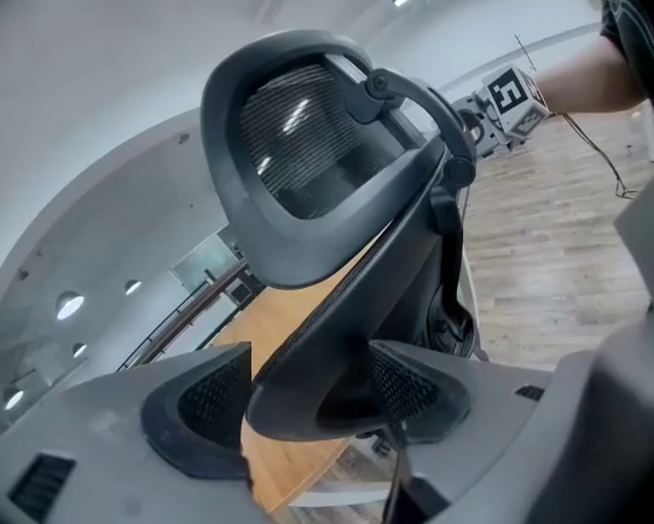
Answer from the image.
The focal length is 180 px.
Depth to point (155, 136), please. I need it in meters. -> about 0.814 meters
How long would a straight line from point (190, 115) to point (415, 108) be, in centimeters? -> about 458.4 centimeters
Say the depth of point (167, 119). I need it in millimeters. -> about 792 millimeters
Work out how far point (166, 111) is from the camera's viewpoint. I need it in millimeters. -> about 783 millimeters
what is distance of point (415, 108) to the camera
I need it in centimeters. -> about 325.7 centimeters
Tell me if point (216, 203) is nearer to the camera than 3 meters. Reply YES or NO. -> NO
